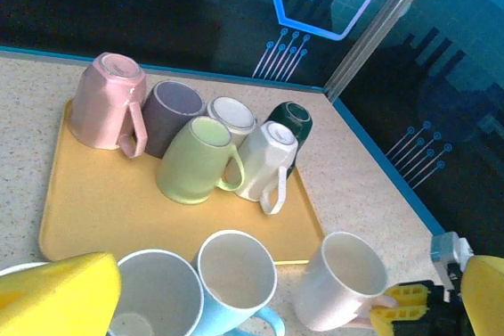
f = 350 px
Input: To centre the pink mug seen at (111, 90) in the shot, which way should the camera pan, left or right?
Output: left
Input: Swinging the camera right or left: which one points it more at the pink mug seen at (111, 90)?
Output: left
Input: Turn the image upside down: which of the white mug seen at (327, 295) or the pink mug seen at (111, 90) would now appear higher?
Output: the white mug
